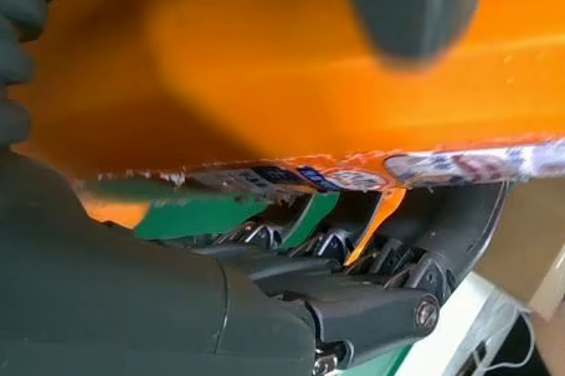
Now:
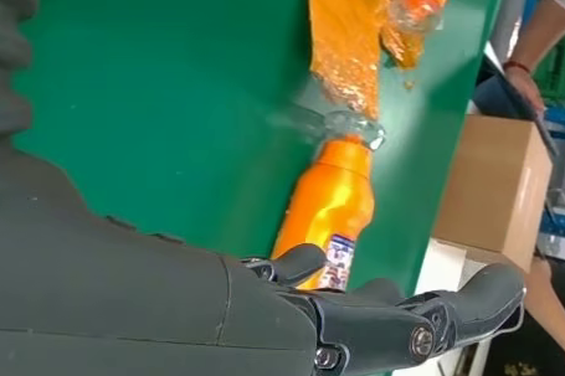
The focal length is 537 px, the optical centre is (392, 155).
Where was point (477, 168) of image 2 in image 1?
[528, 211]
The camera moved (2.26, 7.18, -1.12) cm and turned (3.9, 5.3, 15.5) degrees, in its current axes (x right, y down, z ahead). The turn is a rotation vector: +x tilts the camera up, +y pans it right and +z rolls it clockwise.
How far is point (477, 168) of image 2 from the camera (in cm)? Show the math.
Same point in image 1: (528, 211)
Lens distortion: small
Corrected for the turn = (528, 211) rotated by (-3.9, -5.3, -15.5) degrees = (492, 215)
Shift in y = 215 − 168 = 47 px
Pixels from centre = 215 − 155 = 60 px
Depth = (focal length × move down − pixels from centre × move ahead) ÷ shift = (537 × 7.18 − 60 × (-1.12)) ÷ 47 = (3855.66 − (-67.2)) ÷ 47 = 3922.86 ÷ 47 = 83.5 cm
